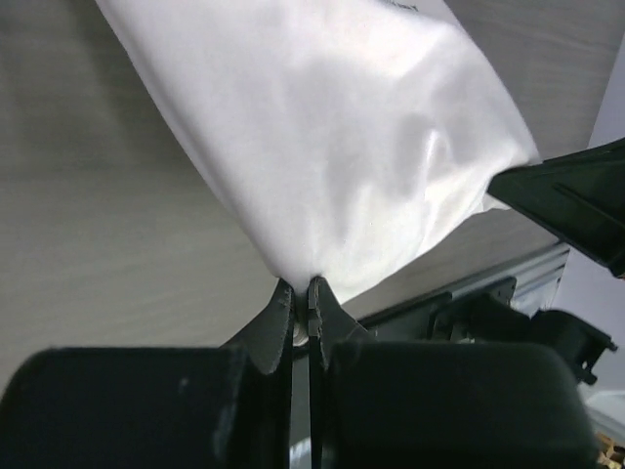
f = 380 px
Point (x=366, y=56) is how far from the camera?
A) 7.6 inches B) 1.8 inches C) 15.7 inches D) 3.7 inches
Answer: A) 7.6 inches
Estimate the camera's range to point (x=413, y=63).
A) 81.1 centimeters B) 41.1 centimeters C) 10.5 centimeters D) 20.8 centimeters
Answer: D) 20.8 centimeters
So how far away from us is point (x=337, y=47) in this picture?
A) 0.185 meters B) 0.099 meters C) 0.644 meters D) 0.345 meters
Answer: A) 0.185 meters
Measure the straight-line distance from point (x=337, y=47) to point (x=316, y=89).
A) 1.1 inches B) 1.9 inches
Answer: A) 1.1 inches
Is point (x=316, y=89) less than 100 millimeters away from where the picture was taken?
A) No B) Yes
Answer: A) No
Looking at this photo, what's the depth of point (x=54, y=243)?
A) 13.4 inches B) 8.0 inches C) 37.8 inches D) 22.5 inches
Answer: B) 8.0 inches
